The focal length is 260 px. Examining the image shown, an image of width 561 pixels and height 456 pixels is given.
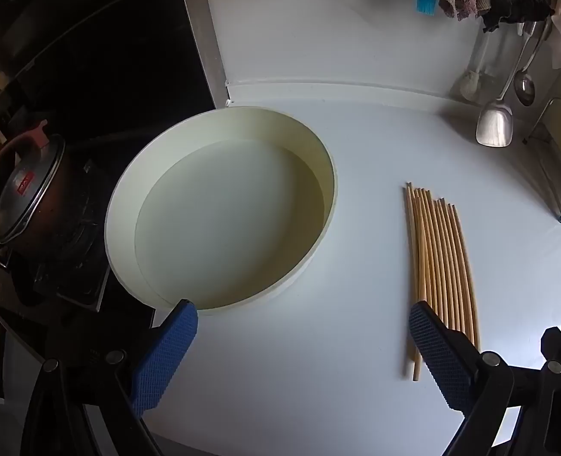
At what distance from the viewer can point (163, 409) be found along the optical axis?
0.240m

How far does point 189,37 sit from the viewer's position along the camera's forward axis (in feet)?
1.019

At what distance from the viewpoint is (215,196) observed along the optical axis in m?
0.347

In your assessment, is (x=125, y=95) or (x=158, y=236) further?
(x=125, y=95)

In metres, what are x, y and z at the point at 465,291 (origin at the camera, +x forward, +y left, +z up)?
(0.264, -0.230, -0.080)

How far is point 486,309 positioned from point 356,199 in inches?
9.27

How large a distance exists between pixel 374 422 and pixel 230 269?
9.33 inches

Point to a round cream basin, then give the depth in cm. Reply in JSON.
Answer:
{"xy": [222, 208], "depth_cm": 33.7}

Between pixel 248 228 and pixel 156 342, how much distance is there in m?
0.242

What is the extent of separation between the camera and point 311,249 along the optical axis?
0.763 feet

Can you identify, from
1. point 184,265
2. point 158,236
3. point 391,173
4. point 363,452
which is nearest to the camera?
point 363,452

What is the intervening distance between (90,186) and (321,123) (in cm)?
41.3

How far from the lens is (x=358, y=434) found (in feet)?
0.686

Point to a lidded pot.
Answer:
(24, 195)

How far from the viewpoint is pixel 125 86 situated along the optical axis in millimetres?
390

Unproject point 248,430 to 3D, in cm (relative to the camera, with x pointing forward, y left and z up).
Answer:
(22.5, 4.1, -22.0)

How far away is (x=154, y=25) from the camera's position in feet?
0.936

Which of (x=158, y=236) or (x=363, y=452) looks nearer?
(x=363, y=452)

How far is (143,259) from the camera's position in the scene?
1.026ft
